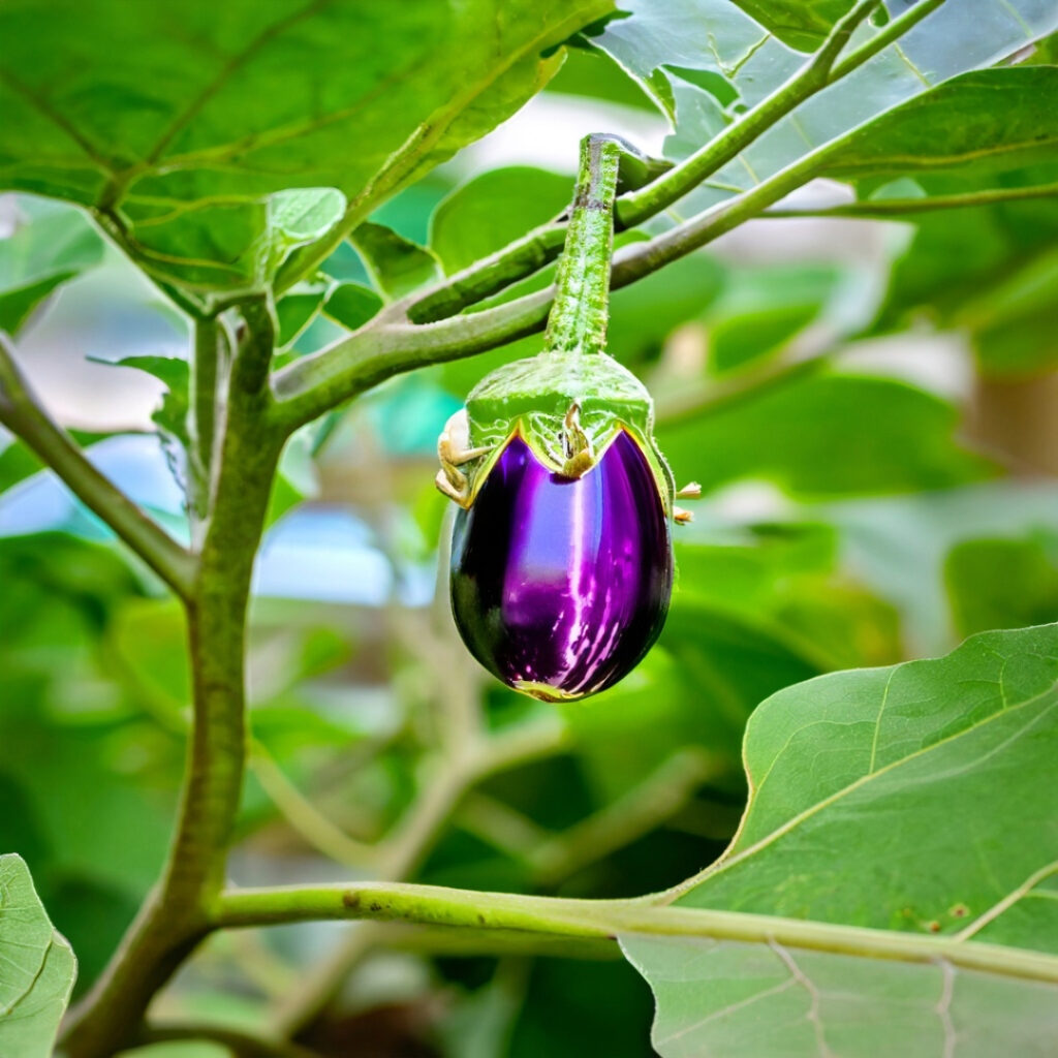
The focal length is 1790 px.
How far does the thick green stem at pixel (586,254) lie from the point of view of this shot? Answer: around 463 mm
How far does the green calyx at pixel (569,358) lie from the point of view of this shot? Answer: around 466 mm
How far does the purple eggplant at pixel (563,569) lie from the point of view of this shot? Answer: around 452 mm
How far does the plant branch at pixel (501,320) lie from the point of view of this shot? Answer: around 486 mm
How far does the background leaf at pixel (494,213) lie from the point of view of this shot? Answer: around 611 mm
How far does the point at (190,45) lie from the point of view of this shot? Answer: around 414 mm
